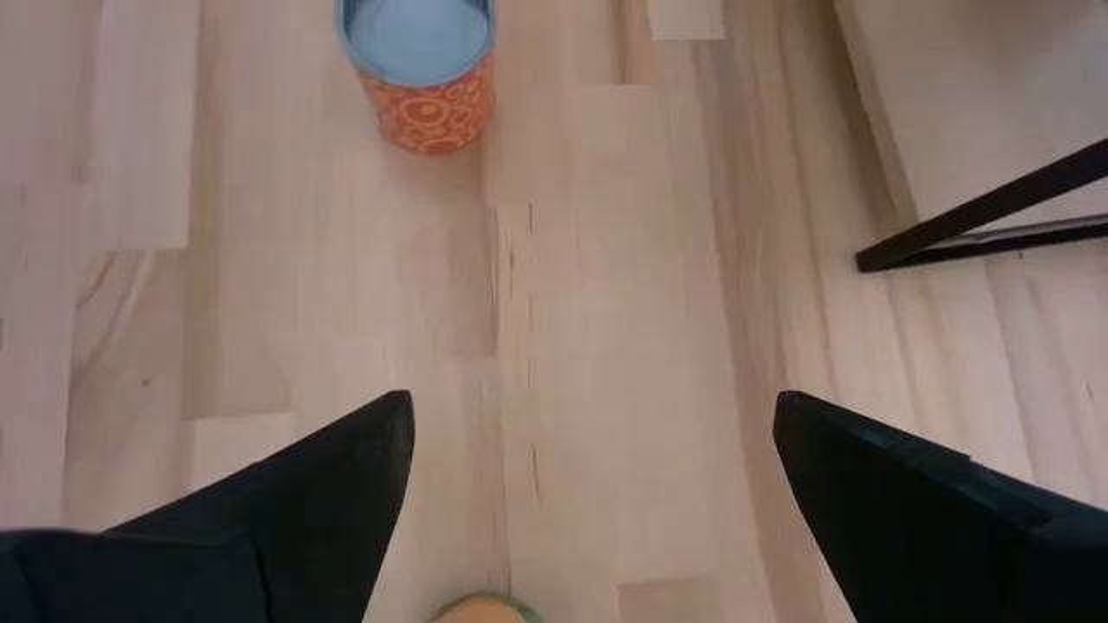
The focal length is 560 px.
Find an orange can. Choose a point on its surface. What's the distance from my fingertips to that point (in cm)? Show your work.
Where the fingertips would meet: pixel (604, 410), depth ≈ 10.9 cm
Orange can: pixel (418, 42), depth ≈ 23.3 cm
Forward = object depth - fingertip depth = 23.3 - 10.9 = 12.4 cm
Right of the fingertips ≈ -6.5 cm
Down from the fingertips ≈ -13.2 cm
Total distance = sqrt(forward^2 + right^2 + down^2) = sqrt(12.4^2 + (-6.5)^2 + (-13.2)^2) = 19.2 cm
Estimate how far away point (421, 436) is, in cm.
25.0
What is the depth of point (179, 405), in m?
0.243
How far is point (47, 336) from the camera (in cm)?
24.4
